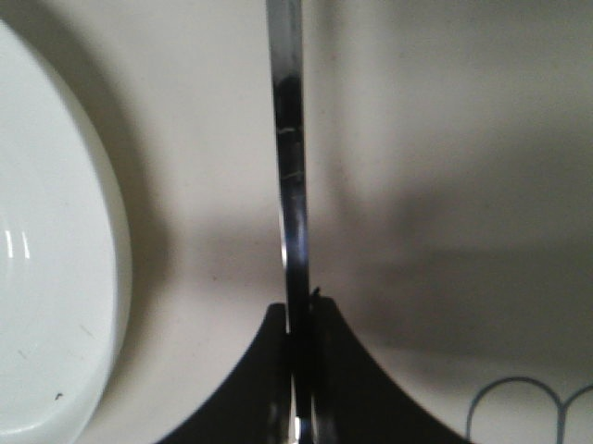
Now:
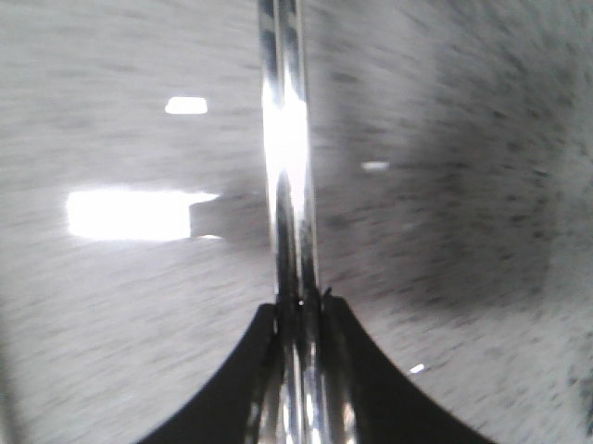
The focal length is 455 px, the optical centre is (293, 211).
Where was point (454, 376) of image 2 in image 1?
out of view
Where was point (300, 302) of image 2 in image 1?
moved
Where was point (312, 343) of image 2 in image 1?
moved
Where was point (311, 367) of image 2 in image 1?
moved
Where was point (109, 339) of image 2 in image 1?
out of view
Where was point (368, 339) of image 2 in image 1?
on the gripper
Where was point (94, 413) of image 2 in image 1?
out of view
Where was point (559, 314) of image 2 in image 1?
out of view
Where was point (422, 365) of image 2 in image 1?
out of view
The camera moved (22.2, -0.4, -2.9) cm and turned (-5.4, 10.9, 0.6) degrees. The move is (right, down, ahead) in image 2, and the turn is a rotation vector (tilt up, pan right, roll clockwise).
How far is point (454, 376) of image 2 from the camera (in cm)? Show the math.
Match in image 1: out of view, so can't triangulate
Depth: about 16.2 cm
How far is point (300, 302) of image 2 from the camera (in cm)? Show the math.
Match in image 1: it moved, so can't triangulate
Depth: about 10.7 cm
